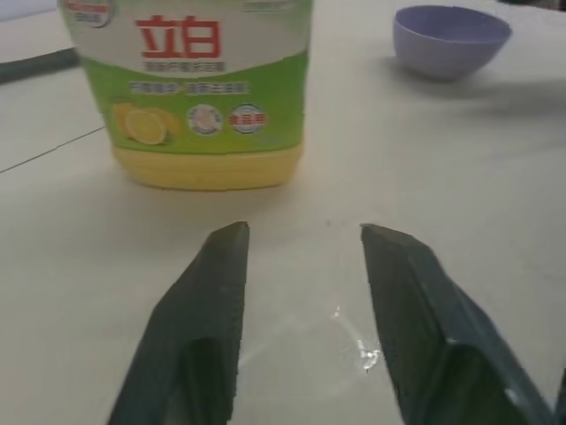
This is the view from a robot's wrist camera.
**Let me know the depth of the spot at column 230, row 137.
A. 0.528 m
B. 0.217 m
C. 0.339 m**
B

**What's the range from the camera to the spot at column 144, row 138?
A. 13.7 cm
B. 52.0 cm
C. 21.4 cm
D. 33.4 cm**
C

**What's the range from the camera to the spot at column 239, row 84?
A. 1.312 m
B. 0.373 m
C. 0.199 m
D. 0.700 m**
C

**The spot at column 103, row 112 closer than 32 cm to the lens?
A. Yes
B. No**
A

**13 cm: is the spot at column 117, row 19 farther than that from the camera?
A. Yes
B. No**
A

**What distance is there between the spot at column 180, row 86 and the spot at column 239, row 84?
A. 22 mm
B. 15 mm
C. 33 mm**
C

